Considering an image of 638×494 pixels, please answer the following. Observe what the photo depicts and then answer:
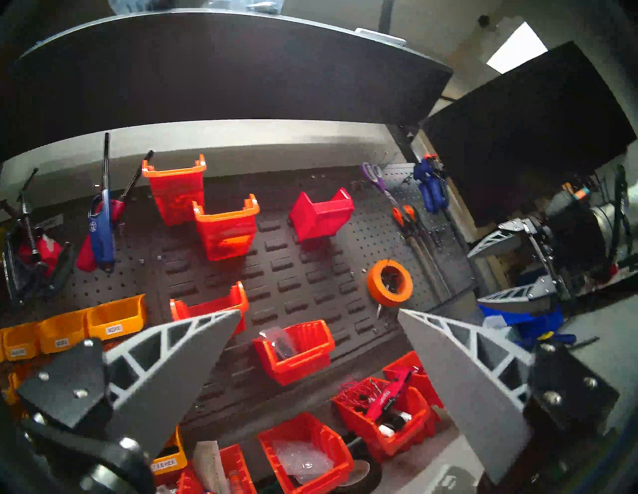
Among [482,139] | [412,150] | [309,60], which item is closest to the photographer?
[309,60]

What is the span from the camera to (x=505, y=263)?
1046 mm

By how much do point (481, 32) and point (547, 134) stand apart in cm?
71.4

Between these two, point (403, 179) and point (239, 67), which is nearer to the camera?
point (239, 67)

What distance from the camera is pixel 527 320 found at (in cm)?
61.1

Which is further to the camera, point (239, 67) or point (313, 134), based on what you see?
point (313, 134)

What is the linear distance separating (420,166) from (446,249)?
28.9 cm

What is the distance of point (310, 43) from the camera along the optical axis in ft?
1.676

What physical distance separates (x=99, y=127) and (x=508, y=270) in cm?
158.4

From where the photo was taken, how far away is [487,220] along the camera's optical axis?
615mm

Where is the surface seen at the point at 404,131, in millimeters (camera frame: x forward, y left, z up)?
(962, -357, 483)

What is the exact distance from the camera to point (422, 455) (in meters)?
0.393

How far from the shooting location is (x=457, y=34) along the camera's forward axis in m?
0.854

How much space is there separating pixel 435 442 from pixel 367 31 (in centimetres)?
98.2

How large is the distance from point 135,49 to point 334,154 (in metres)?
0.698

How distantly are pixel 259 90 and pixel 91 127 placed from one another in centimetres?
43.3

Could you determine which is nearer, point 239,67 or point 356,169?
point 239,67

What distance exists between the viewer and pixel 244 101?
1.990 feet

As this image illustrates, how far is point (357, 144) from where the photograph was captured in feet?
3.243

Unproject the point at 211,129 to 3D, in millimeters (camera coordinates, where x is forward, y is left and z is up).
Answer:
(755, 352, 392)

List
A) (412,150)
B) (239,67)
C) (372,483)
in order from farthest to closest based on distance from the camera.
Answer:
1. (412,150)
2. (239,67)
3. (372,483)

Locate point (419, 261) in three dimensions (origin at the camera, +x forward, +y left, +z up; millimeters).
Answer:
(729, -311, -42)

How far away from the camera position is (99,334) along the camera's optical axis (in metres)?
0.323
